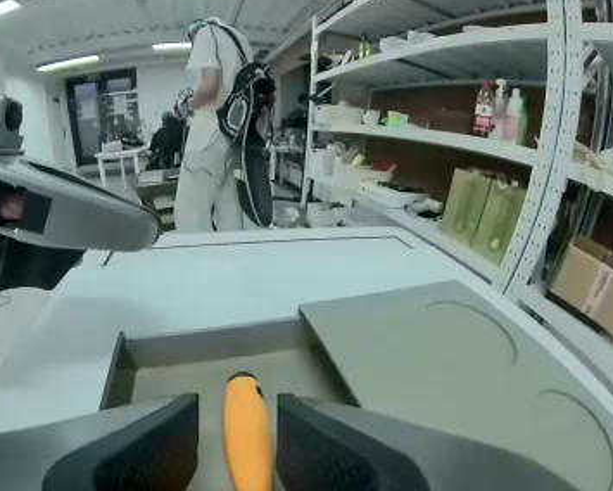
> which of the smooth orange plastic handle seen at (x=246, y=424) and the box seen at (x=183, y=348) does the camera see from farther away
The box.
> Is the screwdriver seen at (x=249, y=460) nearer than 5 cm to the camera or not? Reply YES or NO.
NO.
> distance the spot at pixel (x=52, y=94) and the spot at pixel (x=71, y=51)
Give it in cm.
Roughly 115.0 cm.
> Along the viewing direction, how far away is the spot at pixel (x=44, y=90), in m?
Roughly 3.055 m.
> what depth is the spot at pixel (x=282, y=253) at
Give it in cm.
Roughly 39.1 cm.
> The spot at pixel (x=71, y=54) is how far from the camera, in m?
Roughly 2.974 m.
